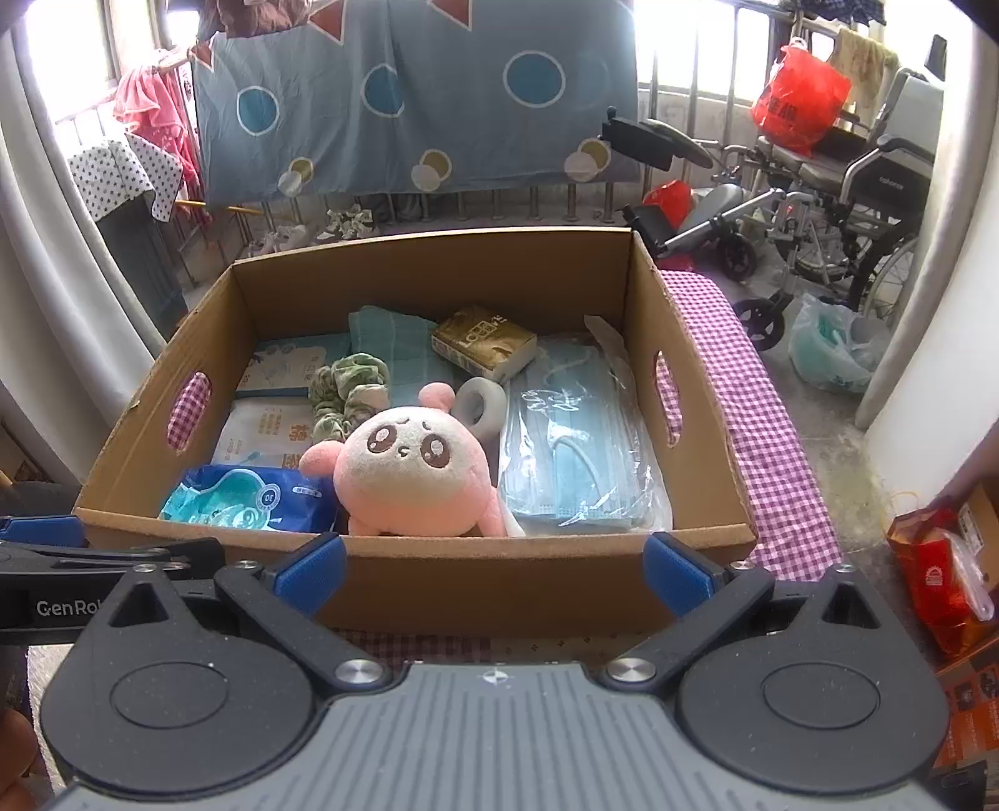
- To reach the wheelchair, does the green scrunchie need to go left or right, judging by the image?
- Right
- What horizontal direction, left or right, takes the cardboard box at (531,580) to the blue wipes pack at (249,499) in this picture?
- Left
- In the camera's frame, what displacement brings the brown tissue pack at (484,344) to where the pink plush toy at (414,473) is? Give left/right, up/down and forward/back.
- 3.5 centimeters left, then 8.8 centimeters down, then 9.9 centimeters back
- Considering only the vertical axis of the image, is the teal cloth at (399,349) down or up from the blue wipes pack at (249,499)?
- Up
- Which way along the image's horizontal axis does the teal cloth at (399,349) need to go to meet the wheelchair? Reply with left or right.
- Right
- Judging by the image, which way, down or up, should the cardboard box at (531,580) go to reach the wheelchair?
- Up
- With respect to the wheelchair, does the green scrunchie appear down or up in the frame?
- Down
